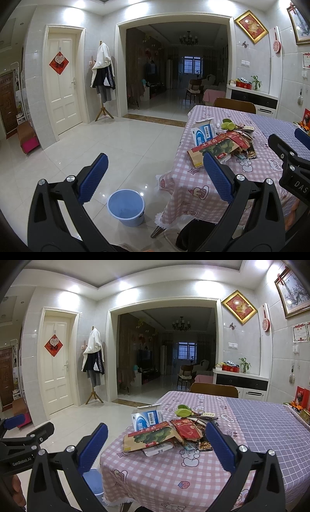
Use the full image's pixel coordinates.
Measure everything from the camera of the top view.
Compute the norm of the vector from the floor at pixel (123,139) to the coat stand at pixel (102,110).
=> around 1.17 meters
depth of the white door at pixel (61,81)
=> around 1.73 meters
From where the camera stands, is the floor at pixel (123,139) or the coat stand at pixel (102,110) closer?
=> the floor
I need to know which of the surface at (93,81) and the blue bucket at pixel (126,207) is farther from the camera.
=> the surface at (93,81)
How far does the camera sit from the surface at (244,81)?
=> around 1.37 meters
What's the depth to the surface at (244,88)?
=> around 1.34 meters
Report the depth value at the surface at (150,147).
=> around 1.63 meters
